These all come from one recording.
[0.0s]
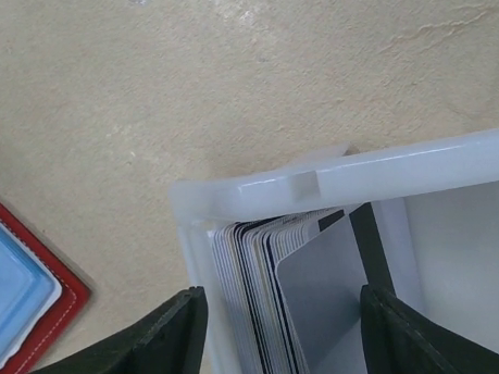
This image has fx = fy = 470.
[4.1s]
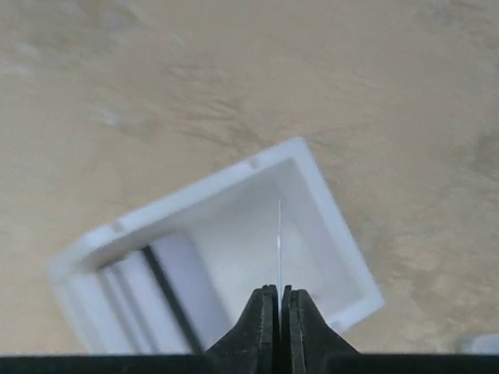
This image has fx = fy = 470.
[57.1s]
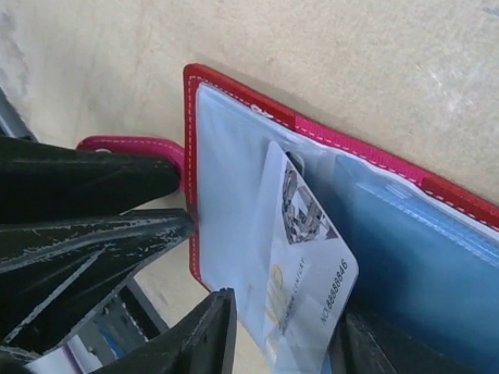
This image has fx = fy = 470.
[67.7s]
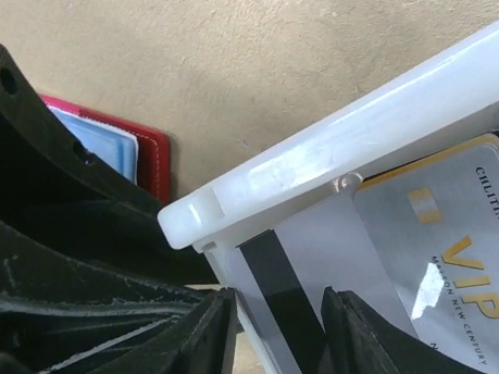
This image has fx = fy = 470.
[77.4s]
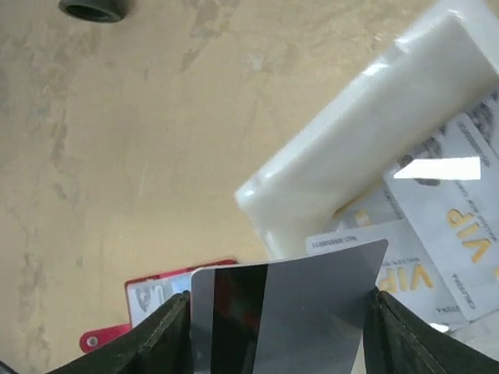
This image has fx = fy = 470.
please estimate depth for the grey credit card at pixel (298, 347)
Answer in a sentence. It's roughly 127 mm from the lens.
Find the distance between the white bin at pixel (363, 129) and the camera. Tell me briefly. 207 mm, roughly.
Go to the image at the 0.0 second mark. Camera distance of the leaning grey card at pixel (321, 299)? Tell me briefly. Depth: 131 mm.
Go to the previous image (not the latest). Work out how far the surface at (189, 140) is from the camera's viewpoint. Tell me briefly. Looks like 210 mm.
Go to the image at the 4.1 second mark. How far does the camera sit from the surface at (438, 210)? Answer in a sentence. That's 392 mm.
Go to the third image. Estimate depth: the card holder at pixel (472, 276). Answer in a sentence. It's about 108 mm away.
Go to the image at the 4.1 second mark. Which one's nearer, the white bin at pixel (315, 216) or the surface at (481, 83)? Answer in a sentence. That's the white bin at pixel (315, 216).
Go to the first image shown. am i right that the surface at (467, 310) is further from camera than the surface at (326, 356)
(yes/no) Yes
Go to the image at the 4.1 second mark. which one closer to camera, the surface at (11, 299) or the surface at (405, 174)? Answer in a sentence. The surface at (11, 299) is closer.
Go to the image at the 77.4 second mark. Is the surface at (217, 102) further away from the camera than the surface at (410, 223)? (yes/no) Yes
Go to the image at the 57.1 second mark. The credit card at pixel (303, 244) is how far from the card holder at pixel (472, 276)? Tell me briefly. Looks like 46 mm.
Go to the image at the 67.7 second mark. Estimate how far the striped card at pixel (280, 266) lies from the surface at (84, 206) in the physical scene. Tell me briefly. Around 66 mm.
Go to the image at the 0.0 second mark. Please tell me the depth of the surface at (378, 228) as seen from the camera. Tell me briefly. 172 mm from the camera.
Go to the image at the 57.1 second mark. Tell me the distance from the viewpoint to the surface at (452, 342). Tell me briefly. About 117 mm from the camera.
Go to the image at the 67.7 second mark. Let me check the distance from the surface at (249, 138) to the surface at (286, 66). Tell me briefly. 33 mm
